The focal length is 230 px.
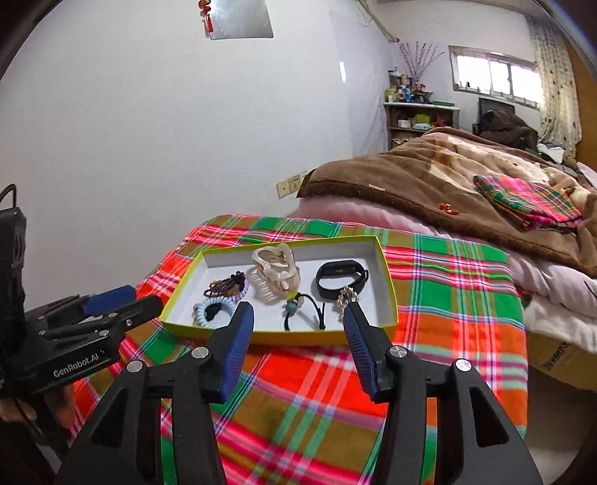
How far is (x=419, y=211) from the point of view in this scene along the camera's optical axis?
1.397ft

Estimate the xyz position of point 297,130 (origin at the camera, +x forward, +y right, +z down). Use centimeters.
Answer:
(122.6, 0.9, -71.0)

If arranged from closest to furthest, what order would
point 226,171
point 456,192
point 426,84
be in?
point 456,192, point 226,171, point 426,84

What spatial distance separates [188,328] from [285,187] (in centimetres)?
117.1

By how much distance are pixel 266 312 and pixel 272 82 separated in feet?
3.983

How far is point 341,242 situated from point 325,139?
132.3 centimetres

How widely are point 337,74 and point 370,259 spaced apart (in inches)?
63.26

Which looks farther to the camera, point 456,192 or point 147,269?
point 147,269

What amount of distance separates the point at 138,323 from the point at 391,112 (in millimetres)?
2496

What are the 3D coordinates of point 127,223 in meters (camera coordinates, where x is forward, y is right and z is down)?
(0.745, -0.684, -0.112)

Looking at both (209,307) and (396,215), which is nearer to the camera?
(209,307)

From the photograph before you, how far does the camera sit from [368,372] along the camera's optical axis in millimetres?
75

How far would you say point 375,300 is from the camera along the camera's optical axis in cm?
25.7

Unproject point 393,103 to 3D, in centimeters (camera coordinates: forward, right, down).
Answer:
(174.2, 93.8, -142.3)

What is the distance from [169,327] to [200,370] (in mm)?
219

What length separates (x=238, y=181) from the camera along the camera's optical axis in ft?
3.533

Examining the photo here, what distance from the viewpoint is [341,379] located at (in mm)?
190

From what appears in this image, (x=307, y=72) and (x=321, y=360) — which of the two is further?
(x=307, y=72)

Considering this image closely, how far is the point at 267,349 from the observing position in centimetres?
23.0

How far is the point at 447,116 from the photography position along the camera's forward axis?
1545 millimetres

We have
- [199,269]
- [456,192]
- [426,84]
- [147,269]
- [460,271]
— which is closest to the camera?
[460,271]

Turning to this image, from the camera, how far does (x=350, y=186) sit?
0.502 m

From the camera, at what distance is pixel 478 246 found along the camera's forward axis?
0.290 m
